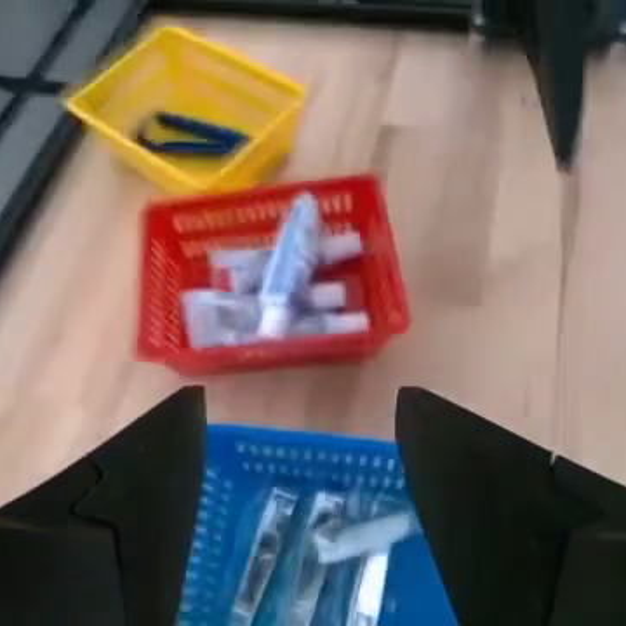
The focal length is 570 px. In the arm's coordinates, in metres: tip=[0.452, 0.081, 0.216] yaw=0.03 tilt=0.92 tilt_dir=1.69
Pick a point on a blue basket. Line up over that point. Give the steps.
Blue basket: pixel (258, 458)
Where the gripper would land: (323, 575)
Gap right in the picture: about -0.030 m
Gap up in the picture: about 0.056 m
Picture right, in the arm's axes = (cos(yaw), sin(yaw)) = (cos(0.03), sin(0.03)) = (1.000, 0.030)
Picture up, in the arm's axes = (-sin(yaw), cos(yaw)) = (-0.030, 1.000)
Move = gap right * picture right + gap up * picture up = -0.030 * (1.000, 0.030) + 0.056 * (-0.030, 1.000) = (-0.032, 0.055) m
Goal = tip + move = (0.452, 0.081) + (-0.032, 0.055) = (0.420, 0.136) m
Distance to move = sqrt((-0.032)^2 + 0.055^2) = 0.064 m
Lined up to begin with (within 0.02 m)? 0.064 >= 0.02, so no
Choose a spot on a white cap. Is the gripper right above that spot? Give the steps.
White cap: pixel (339, 246)
Where the gripper would land: (323, 575)
Gap right in the picture: about 0.024 m
Gap up in the picture: about 0.193 m
Picture right, in the arm's axes = (cos(yaw), sin(yaw)) = (cos(0.03), sin(0.03)) = (1.000, 0.030)
Picture up, in the arm's axes = (-sin(yaw), cos(yaw)) = (-0.030, 1.000)
Move = gap right * picture right + gap up * picture up = 0.024 * (1.000, 0.030) + 0.193 * (-0.030, 1.000) = (0.018, 0.194) m
Goal = tip + move = (0.452, 0.081) + (0.018, 0.194) = (0.470, 0.275) m
Distance to move = sqrt(0.018^2 + 0.194^2) = 0.195 m
Lined up (within 0.02 m)? 0.195 >= 0.02, so no
